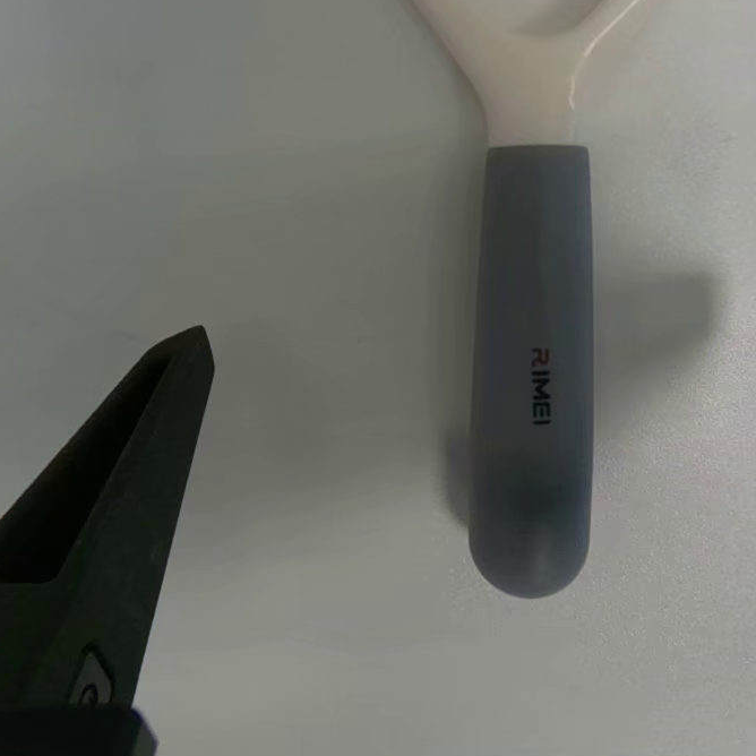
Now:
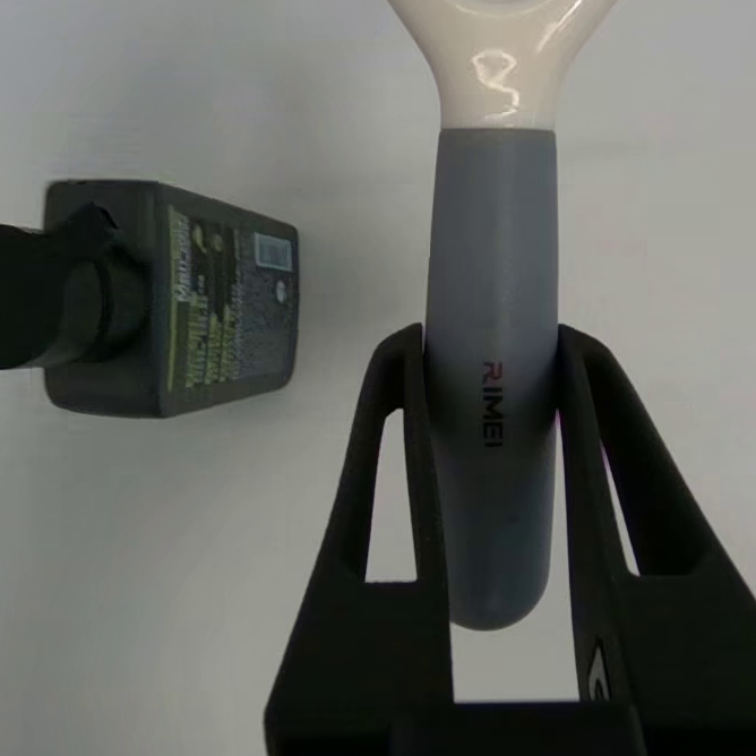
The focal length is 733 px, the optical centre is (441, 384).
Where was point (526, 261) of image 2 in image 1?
moved
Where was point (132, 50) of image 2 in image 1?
out of view
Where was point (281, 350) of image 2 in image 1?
out of view
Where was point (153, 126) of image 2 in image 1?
out of view
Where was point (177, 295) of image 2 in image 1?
out of view
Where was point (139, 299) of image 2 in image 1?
out of view
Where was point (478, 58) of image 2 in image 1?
moved
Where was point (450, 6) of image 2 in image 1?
moved
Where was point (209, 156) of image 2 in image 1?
out of view
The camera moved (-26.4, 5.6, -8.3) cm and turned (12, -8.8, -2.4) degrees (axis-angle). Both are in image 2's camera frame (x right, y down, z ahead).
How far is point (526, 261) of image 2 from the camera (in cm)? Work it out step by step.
Match in image 1: it moved, so can't triangulate
Depth ≈ 11.1 cm
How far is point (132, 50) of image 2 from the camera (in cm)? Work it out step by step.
Match in image 1: out of view, so can't triangulate
Depth ≈ 29.1 cm
